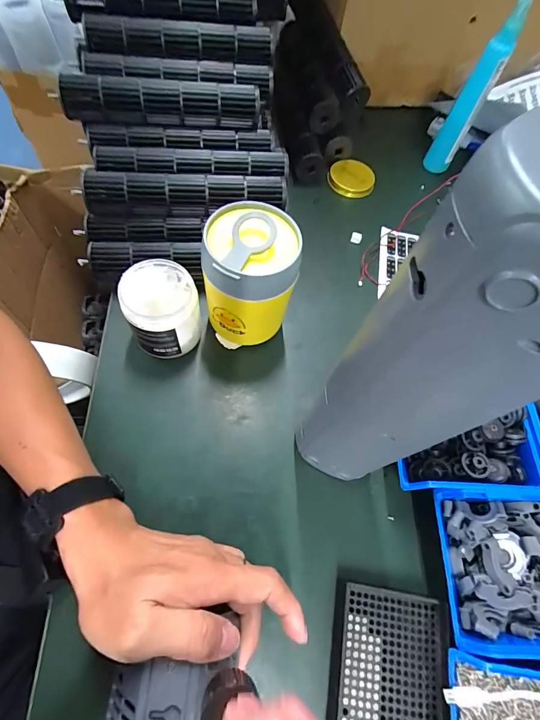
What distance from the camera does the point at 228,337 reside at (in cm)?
40.5

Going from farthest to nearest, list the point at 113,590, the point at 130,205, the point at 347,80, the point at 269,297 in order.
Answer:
the point at 347,80 → the point at 130,205 → the point at 269,297 → the point at 113,590

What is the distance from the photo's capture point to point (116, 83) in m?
0.411

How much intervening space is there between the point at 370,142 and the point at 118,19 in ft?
1.624

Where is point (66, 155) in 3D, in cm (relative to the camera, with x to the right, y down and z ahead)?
(-59.0, -59.3, 104.2)

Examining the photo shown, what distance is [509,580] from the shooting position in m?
0.298

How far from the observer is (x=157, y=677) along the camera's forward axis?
0.727 feet

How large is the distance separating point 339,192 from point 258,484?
45.2 centimetres

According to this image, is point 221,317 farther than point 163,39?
No

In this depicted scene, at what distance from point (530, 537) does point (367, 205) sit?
464 mm

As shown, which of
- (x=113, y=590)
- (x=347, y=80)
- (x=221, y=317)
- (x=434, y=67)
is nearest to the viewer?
(x=113, y=590)

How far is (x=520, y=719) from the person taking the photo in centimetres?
27.7

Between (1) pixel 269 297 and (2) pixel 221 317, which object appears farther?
(2) pixel 221 317

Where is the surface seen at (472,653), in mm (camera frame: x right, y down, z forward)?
(148, 215, 263)

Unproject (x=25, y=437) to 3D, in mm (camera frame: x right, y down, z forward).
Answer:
(-189, 60, 279)

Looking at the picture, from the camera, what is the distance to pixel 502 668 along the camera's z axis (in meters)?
0.255

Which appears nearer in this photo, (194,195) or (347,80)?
(194,195)

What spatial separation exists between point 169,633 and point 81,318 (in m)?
1.070

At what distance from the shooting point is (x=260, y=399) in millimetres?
384

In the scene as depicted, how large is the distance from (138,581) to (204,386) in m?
0.200

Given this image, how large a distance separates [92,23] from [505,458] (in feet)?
2.106

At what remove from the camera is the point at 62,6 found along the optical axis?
0.772m

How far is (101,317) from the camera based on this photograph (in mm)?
1079
